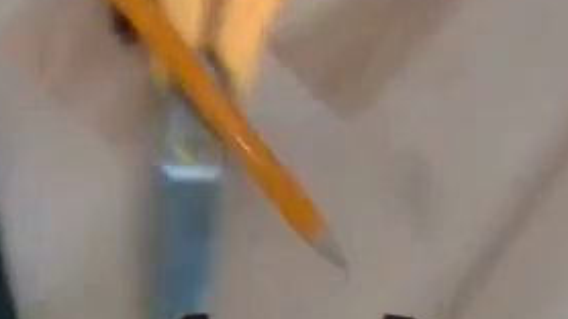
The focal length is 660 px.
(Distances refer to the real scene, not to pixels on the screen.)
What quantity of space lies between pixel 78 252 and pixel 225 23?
7.1cm

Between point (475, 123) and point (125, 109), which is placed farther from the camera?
point (475, 123)

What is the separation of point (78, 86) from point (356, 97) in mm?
78

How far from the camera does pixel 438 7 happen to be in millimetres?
208

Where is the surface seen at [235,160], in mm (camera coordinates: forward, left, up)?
(184, 13, -1)

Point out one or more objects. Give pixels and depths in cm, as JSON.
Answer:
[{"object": "thin orange pencil", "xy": [186, 76], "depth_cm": 17.9}]

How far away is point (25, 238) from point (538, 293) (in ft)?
0.499

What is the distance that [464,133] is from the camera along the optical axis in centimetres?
20.5

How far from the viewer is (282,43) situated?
7.55 inches

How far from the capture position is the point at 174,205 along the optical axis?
17.8 centimetres

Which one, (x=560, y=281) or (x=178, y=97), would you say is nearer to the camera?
(x=178, y=97)

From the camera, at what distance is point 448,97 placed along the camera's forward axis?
0.673 ft

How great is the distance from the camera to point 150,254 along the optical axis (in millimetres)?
174

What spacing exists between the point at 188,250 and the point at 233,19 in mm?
62

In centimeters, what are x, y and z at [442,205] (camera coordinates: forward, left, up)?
(20.1, -4.7, -1.4)

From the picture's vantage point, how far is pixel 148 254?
17.4 centimetres

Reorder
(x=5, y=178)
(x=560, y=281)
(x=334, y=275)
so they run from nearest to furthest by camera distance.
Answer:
(x=5, y=178), (x=334, y=275), (x=560, y=281)

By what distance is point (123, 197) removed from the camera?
0.174m
